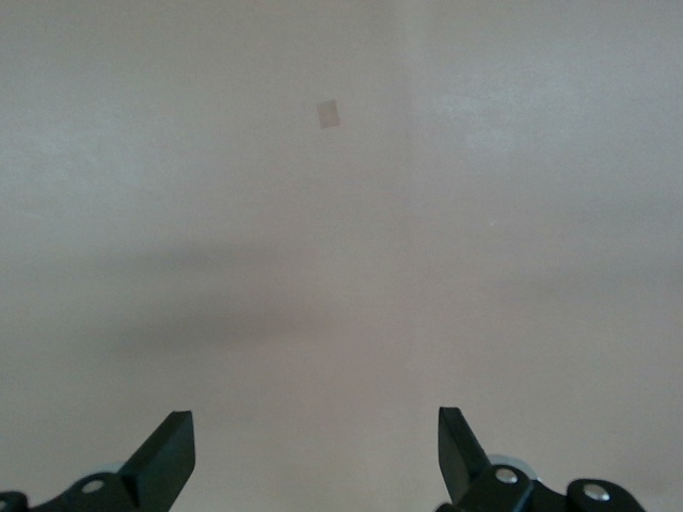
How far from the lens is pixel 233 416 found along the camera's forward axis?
1.903 ft

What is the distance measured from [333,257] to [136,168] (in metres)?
0.268

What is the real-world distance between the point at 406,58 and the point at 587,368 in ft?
1.562

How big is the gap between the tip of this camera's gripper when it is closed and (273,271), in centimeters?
38.3

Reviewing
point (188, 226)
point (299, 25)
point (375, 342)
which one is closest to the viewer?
point (299, 25)

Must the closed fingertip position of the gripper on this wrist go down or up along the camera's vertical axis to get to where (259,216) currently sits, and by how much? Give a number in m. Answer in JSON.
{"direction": "up", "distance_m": 0.118}

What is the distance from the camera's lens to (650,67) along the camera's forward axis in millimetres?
487

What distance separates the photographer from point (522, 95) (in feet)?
1.614

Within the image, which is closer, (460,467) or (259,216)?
(460,467)

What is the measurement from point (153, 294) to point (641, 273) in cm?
64.4

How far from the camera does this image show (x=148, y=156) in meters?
0.504

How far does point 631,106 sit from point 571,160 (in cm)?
9.2

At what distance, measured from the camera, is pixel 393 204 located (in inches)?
20.41

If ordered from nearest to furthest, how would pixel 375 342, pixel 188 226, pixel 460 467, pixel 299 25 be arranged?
pixel 460 467, pixel 299 25, pixel 188 226, pixel 375 342

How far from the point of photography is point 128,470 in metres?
0.115

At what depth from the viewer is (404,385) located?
57.1 centimetres

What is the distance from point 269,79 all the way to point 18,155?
323 mm

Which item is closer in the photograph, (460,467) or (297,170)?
(460,467)

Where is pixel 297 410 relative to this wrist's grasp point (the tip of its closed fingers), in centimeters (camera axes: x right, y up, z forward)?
(-5.6, -14.7, 41.4)

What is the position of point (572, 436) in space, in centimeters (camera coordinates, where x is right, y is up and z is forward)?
(32.8, -25.4, 59.0)

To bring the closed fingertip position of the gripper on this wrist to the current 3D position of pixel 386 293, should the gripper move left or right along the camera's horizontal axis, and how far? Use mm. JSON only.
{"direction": "right", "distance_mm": 65}

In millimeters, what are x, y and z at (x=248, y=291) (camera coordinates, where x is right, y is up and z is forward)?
(-127, -41, 542)

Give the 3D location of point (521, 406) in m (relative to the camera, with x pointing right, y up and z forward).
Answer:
(0.249, -0.206, 0.580)

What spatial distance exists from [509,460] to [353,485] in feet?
0.757

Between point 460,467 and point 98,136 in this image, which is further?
point 98,136

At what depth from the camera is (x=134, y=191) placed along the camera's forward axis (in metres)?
0.513

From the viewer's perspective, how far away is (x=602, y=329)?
556 mm
